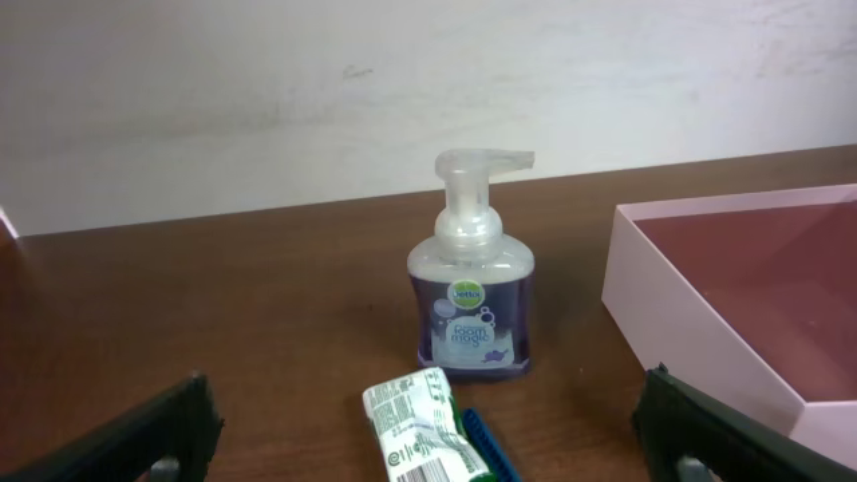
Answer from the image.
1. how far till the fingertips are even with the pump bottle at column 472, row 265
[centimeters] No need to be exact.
16cm
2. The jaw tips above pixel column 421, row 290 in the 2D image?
no
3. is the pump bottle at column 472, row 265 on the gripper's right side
yes
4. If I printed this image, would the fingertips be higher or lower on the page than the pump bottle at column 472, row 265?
lower
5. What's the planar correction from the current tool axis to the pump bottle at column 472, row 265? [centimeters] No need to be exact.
right by 3cm, down by 6cm
